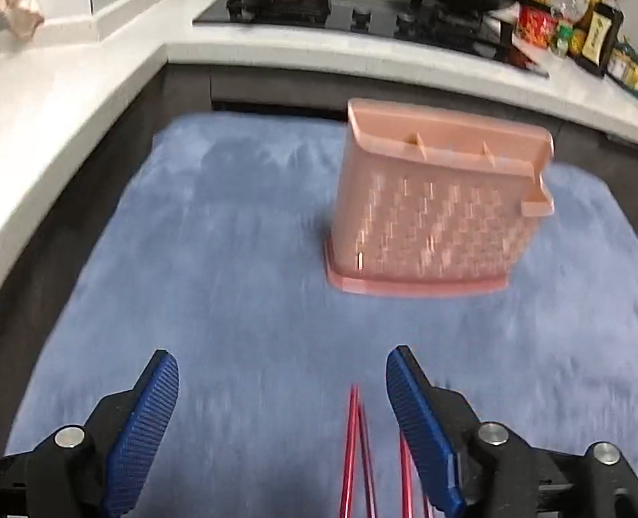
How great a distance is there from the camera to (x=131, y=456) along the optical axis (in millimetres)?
75

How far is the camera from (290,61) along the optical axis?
0.647 meters

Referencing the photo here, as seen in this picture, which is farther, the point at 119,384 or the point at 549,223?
the point at 549,223

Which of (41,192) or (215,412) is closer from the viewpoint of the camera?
(215,412)

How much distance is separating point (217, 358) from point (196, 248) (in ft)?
0.386

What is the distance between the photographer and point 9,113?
41.0cm

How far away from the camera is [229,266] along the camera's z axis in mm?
365

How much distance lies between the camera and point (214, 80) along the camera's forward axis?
68.0 centimetres

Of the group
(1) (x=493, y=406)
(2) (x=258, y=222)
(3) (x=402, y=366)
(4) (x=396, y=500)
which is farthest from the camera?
(2) (x=258, y=222)

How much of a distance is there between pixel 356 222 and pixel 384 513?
0.700 ft

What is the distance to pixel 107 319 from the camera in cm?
31.0

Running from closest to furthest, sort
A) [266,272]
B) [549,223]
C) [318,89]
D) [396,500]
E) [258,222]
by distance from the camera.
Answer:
[396,500] < [266,272] < [258,222] < [549,223] < [318,89]

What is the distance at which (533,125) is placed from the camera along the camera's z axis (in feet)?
2.402

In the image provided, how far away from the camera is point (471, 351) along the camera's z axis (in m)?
0.335

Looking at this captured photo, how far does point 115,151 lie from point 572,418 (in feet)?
2.084

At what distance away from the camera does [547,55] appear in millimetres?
917

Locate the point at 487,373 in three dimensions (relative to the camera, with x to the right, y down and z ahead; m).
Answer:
(0.144, 0.097, 0.321)

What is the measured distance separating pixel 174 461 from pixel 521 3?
2.926ft

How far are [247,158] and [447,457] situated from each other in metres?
0.446

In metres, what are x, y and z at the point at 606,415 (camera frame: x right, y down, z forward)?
(0.272, 0.146, 0.297)

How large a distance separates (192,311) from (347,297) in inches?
5.20

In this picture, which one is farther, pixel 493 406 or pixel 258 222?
pixel 258 222

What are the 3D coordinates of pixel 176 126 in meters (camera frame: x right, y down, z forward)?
(-0.191, -0.180, 0.513)
